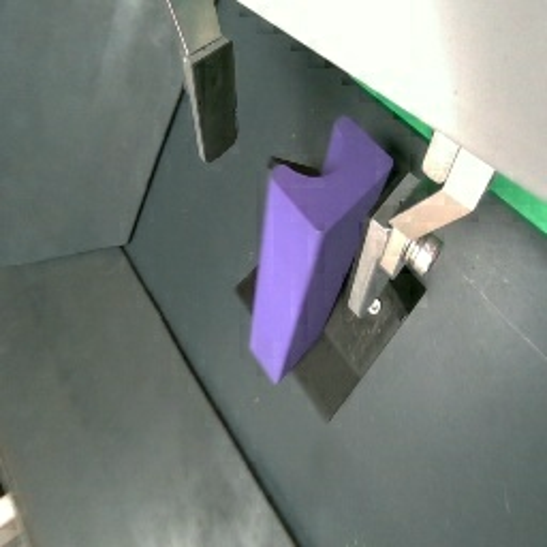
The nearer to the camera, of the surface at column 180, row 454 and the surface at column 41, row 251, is the surface at column 180, row 454.
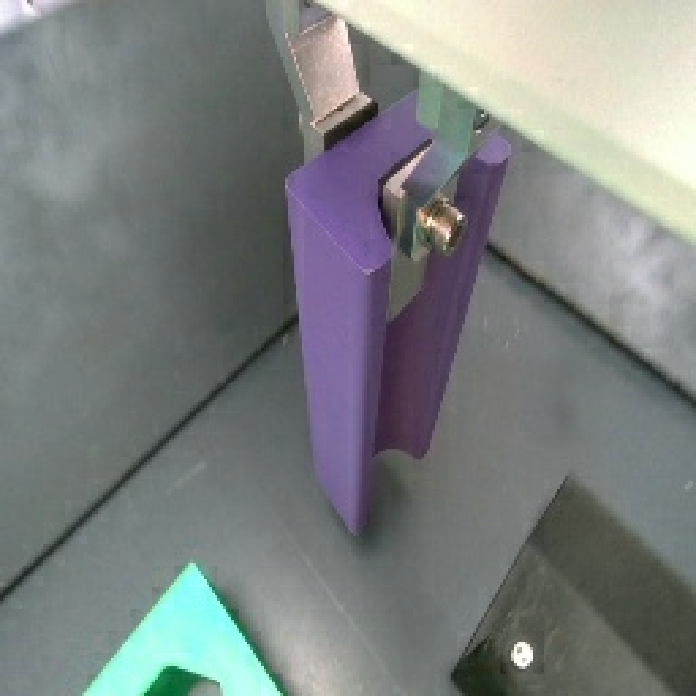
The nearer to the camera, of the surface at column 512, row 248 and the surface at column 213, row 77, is the surface at column 213, row 77.
